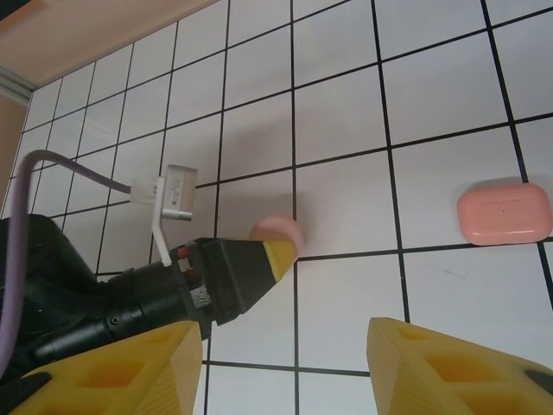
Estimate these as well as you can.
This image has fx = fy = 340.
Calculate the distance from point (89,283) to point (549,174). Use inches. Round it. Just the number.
14
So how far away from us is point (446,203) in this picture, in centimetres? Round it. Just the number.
29
